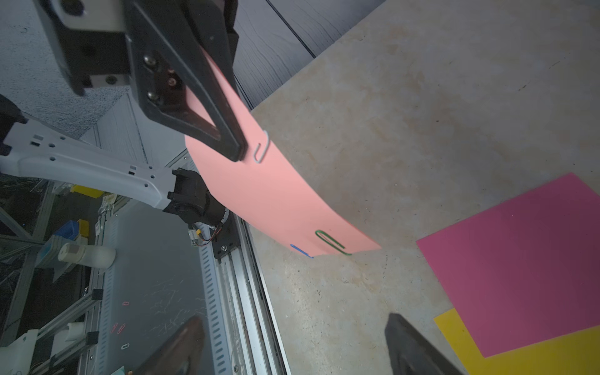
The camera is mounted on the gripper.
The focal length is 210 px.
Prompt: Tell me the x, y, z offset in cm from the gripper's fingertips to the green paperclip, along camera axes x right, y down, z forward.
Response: [1.3, -3.0, 4.5]

